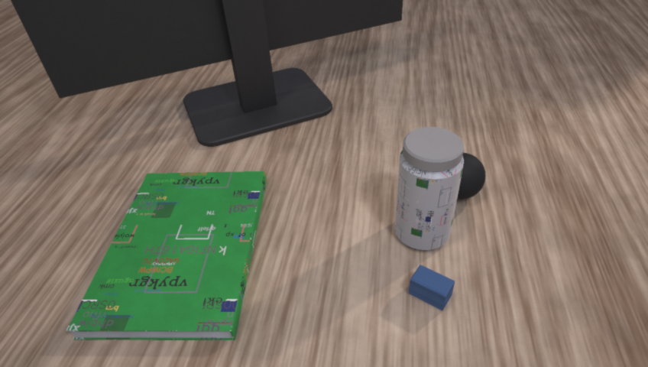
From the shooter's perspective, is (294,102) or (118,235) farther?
(294,102)

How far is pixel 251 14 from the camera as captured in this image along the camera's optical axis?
0.63m

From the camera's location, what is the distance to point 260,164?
0.63 metres

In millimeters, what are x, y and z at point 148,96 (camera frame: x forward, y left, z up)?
(795, 309, 153)

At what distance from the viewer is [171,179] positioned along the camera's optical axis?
0.59 m

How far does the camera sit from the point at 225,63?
2.880ft

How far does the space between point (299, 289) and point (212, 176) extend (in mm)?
209

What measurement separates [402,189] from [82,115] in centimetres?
58.2

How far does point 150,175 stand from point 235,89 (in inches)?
9.75

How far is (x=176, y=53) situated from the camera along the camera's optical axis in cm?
64.5

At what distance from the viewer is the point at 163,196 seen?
1.857ft

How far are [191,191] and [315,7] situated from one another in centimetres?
34.0

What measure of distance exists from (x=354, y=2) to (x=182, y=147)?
34.9 centimetres

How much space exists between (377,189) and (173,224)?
25.3 cm

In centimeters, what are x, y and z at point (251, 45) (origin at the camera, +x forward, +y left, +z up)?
(65.5, 10.5, 20.0)

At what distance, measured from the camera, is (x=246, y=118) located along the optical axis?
2.313 ft

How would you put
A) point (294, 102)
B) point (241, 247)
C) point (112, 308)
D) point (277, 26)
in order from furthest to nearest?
point (294, 102) → point (277, 26) → point (241, 247) → point (112, 308)

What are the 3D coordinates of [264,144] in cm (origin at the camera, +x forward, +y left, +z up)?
(66.8, 8.9, 5.8)

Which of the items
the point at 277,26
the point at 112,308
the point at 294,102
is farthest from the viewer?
the point at 294,102

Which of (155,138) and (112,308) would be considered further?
(155,138)

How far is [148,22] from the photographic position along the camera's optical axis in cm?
60.7

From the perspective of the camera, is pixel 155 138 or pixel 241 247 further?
pixel 155 138

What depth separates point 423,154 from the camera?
0.42m
